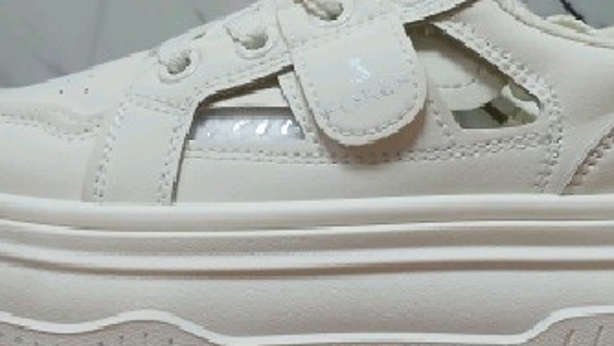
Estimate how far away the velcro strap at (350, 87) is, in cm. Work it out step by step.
Edges: (306, 102), (418, 59)
Actual size: about 3.2 cm
Size in pixels = sqrt((418 - 306)^2 + (102 - 59)^2) = 120 px
Focal length: about 830 px
Depth = focal length * actual size / size in pixels = 830 * 3.2 / 120 = 22.1 cm
